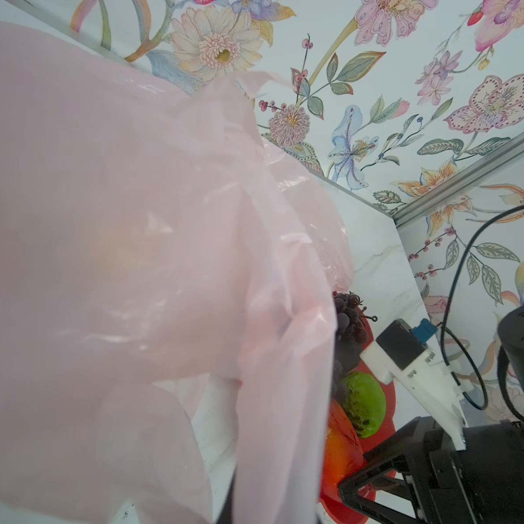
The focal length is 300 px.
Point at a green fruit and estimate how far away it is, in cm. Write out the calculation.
Position in the image: (365, 405)
Opposite edges: (345, 412), (383, 393)
Apparent size = √((383 - 345)² + (412 - 393)²) = 42 px
Actual size ≈ 5.1 cm
Depth = focal length · actual size / apparent size = 300 · 5.1 / 42 = 36.4 cm
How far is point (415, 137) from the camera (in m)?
0.671
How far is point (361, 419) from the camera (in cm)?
33.0
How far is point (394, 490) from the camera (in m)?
0.226
